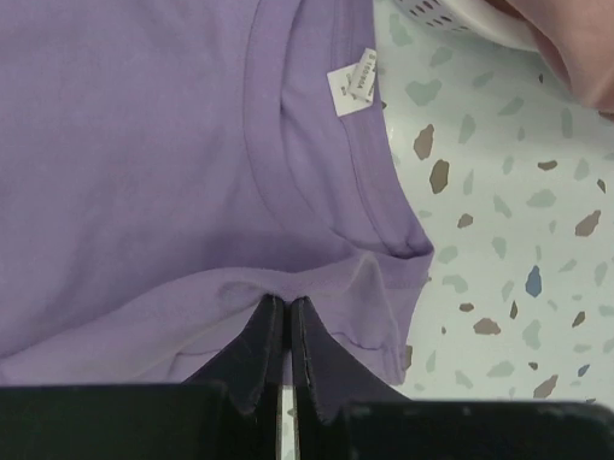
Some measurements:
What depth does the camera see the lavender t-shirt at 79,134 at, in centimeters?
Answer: That's 24.2 centimeters.
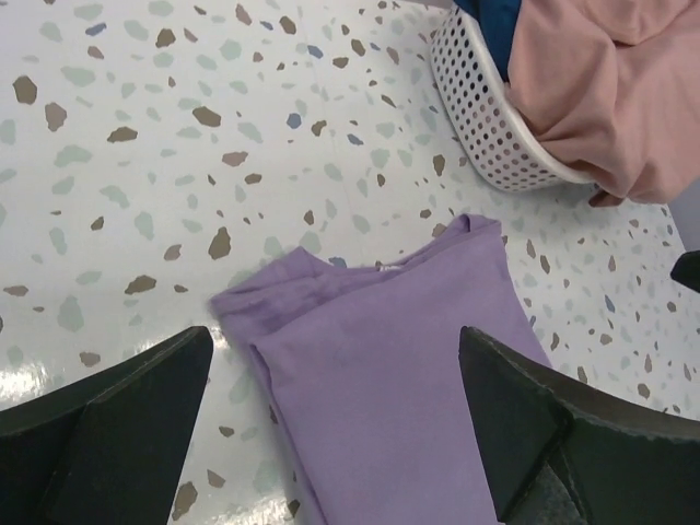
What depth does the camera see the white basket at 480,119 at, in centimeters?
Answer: That's 39.1 centimeters.
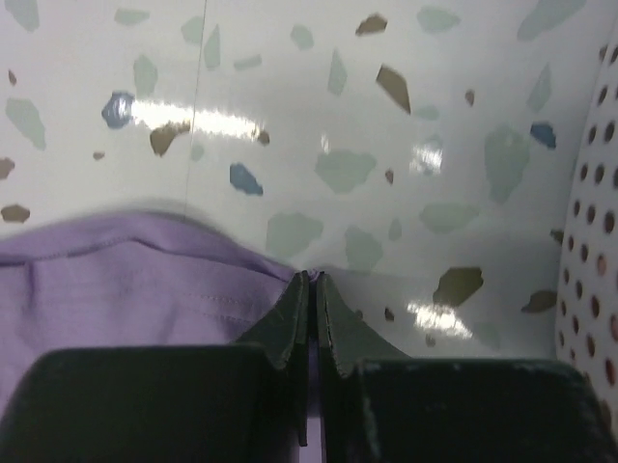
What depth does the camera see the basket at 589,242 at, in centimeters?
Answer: That's 10.6 centimeters.
